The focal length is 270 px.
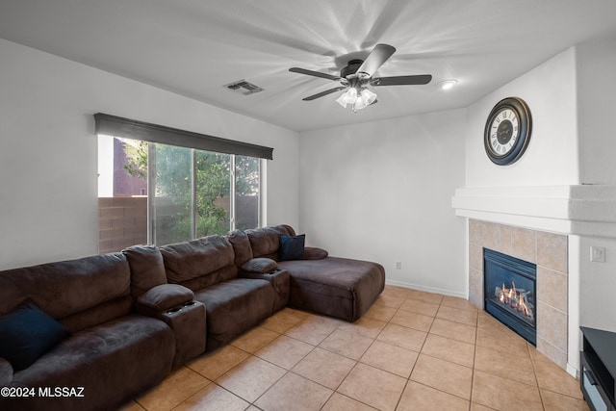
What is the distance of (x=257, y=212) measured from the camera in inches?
178

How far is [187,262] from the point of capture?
9.23 feet

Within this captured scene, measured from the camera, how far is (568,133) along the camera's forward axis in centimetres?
220

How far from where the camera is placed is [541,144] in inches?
97.3

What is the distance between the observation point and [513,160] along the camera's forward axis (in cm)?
279

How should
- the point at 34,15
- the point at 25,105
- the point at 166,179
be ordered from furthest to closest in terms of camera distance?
1. the point at 166,179
2. the point at 25,105
3. the point at 34,15

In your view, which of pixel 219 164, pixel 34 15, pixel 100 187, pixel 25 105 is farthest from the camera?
pixel 219 164

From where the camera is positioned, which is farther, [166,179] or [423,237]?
[423,237]

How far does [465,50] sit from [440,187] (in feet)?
6.78

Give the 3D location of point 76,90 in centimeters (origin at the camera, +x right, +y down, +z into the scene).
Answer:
(-210, -104, 241)

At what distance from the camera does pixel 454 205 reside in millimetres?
3668

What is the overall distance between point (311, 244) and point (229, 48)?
3.66 metres

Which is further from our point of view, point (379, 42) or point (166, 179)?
point (166, 179)

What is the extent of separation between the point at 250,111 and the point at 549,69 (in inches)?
131

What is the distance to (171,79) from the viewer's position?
2.77 meters

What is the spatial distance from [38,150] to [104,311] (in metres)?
1.45

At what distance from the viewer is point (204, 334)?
2357 mm

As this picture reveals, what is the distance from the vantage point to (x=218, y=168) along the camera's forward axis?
3869 millimetres

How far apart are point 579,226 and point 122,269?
147 inches

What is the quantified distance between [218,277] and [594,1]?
384 cm

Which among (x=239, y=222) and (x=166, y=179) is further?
(x=239, y=222)

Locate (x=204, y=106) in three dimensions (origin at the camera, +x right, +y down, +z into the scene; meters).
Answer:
(-1.37, -1.31, 3.50)

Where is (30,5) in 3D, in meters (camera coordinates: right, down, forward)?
(-1.73, -1.25, 1.65)
